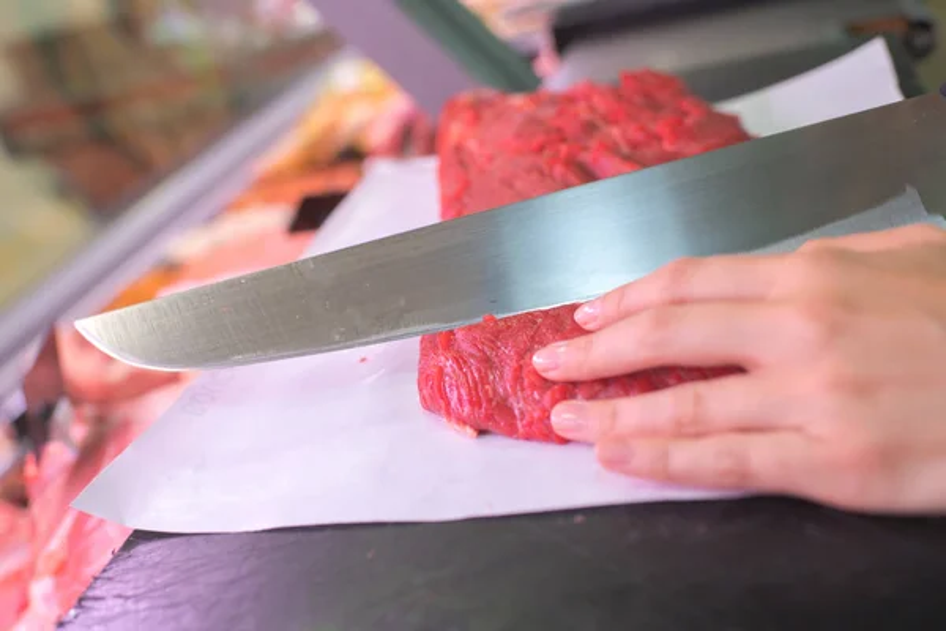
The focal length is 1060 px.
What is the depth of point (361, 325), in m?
0.37
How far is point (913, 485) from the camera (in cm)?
28.3
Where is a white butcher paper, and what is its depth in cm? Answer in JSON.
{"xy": [377, 410], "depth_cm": 37.2}
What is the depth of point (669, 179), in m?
0.37
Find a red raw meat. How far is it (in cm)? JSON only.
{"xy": [528, 169], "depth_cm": 44.1}
